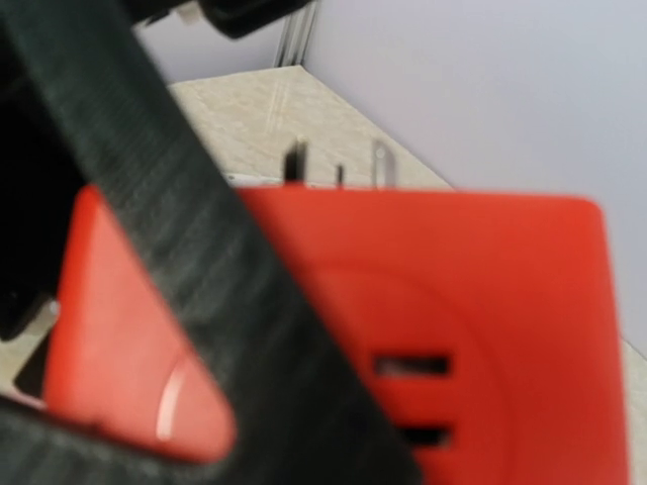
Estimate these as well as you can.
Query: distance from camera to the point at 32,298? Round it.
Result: 10 cm
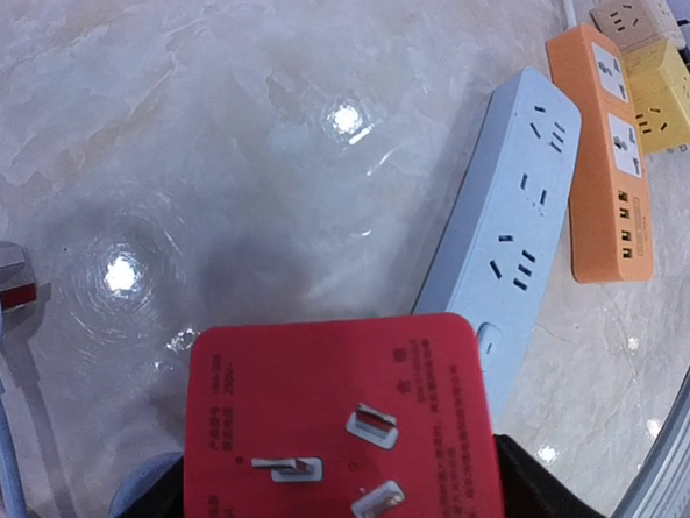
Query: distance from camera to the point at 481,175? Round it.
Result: 16 cm
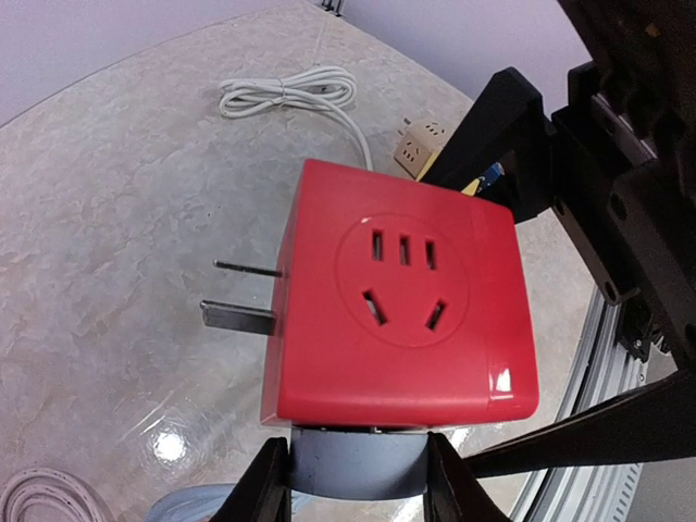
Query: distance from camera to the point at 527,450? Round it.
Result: 8 cm
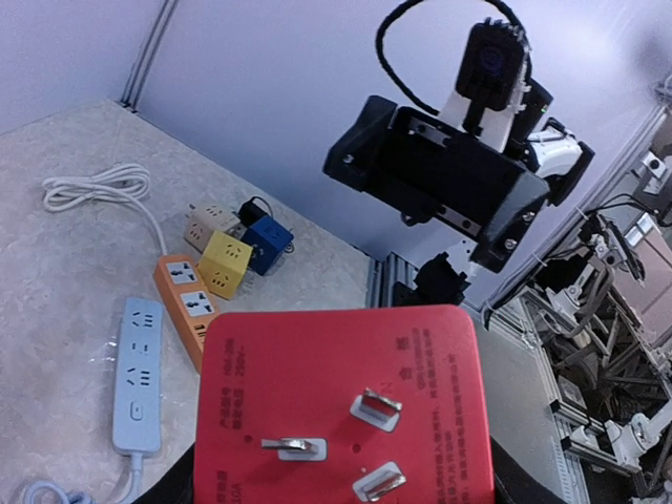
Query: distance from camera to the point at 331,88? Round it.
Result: 69 cm
